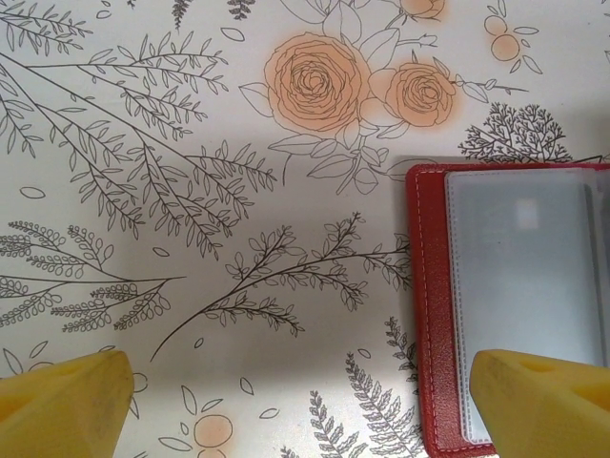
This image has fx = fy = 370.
Operator: What's the as-the-crow-flies distance from pixel column 117, row 42 to pixel column 246, row 26 (m)?
Robot: ~0.047 m
Operator: Measure the straight-line distance from pixel column 232, row 61 to pixel column 567, row 401. Give it in m.
Robot: ~0.139 m
Operator: Pixel column 369, row 231 or pixel column 567, row 401: which one is farther away from the camera?
Robot: pixel column 369, row 231
Operator: Calculate the distance from pixel column 294, row 277 to pixel column 454, row 129. Give it in m.
Robot: ~0.085 m
